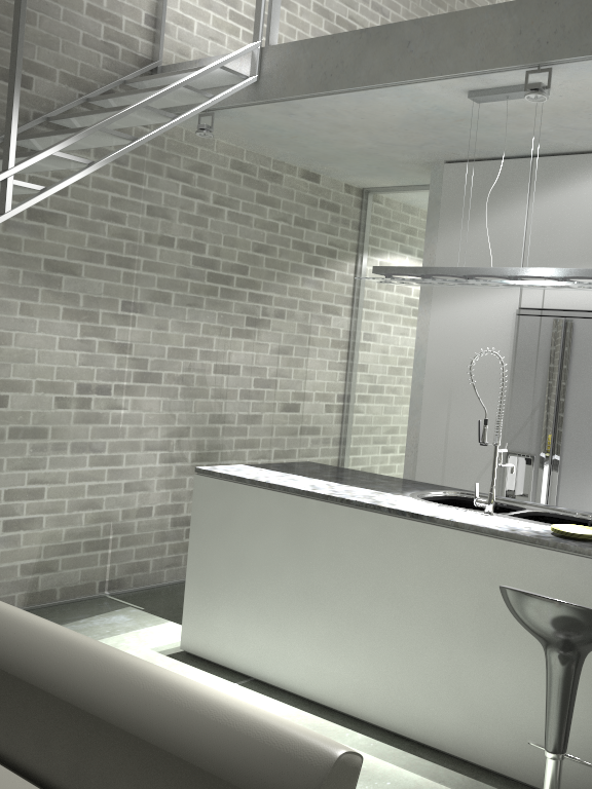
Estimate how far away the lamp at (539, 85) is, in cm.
408.7
